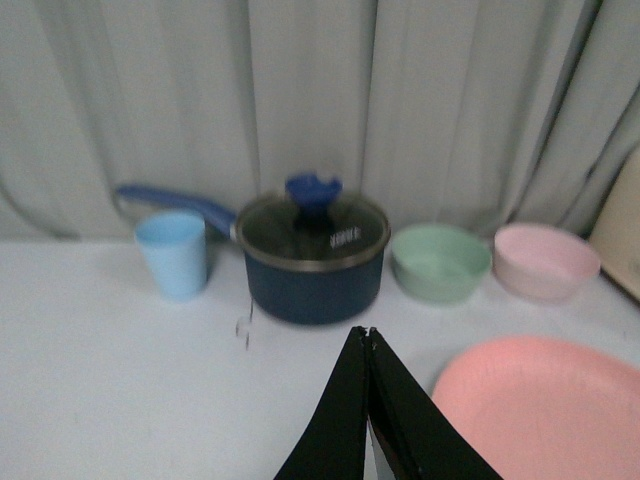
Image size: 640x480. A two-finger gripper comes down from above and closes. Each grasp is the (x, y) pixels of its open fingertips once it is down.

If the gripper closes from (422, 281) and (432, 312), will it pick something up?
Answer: Yes

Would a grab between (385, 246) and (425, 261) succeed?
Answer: No

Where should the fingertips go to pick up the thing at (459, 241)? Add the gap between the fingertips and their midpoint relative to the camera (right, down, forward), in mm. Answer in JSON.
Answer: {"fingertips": [[454, 275], [504, 294]], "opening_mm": 60, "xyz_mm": [190, 46, 475]}

